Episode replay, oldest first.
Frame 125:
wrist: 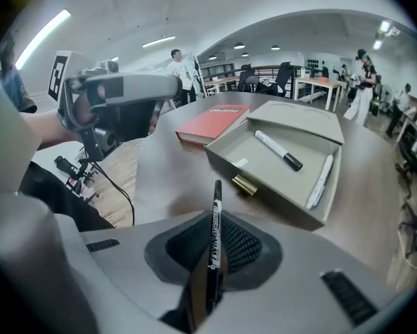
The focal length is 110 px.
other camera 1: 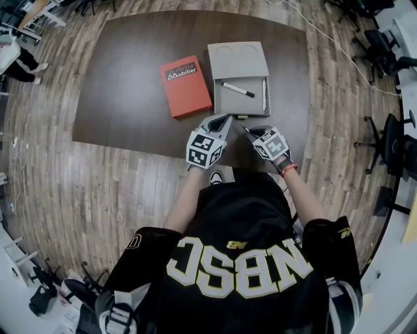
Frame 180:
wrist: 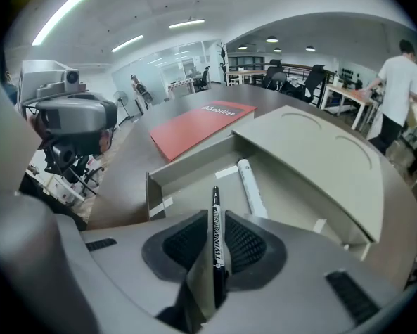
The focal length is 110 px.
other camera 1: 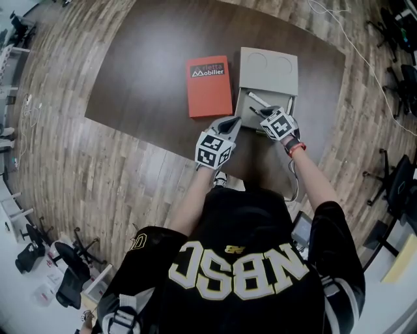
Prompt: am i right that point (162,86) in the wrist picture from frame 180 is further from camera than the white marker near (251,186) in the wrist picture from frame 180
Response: yes

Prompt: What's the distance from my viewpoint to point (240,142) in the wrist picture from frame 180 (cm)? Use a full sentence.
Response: Along the camera's viewing axis, point (240,142) in the wrist picture from frame 180 is 18 centimeters out.

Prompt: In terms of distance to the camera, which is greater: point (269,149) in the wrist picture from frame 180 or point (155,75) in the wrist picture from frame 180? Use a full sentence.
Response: Measured from the camera, the farther of point (269,149) in the wrist picture from frame 180 and point (155,75) in the wrist picture from frame 180 is point (155,75) in the wrist picture from frame 180.

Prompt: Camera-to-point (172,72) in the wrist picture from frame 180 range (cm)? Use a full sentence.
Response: Point (172,72) in the wrist picture from frame 180 appears at a camera distance of 356 centimeters.

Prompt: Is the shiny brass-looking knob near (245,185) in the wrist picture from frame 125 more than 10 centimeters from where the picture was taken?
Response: yes

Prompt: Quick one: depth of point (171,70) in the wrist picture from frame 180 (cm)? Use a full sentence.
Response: In camera coordinates, point (171,70) in the wrist picture from frame 180 has a depth of 351 centimeters.

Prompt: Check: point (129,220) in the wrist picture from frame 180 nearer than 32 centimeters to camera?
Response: yes

